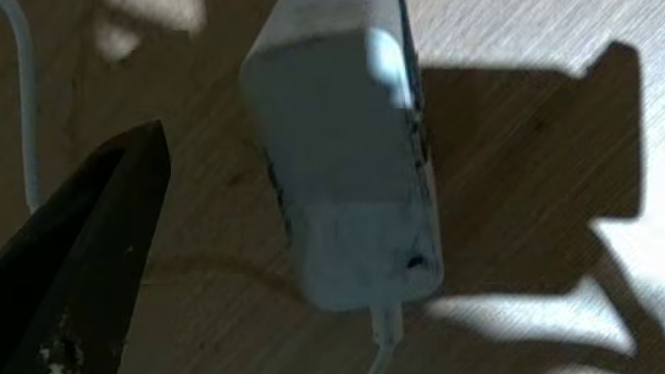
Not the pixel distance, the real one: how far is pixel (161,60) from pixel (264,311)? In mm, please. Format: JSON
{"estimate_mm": 68}

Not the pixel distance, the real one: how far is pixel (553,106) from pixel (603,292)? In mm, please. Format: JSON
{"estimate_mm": 50}

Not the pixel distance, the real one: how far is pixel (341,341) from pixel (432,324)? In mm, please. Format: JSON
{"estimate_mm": 24}

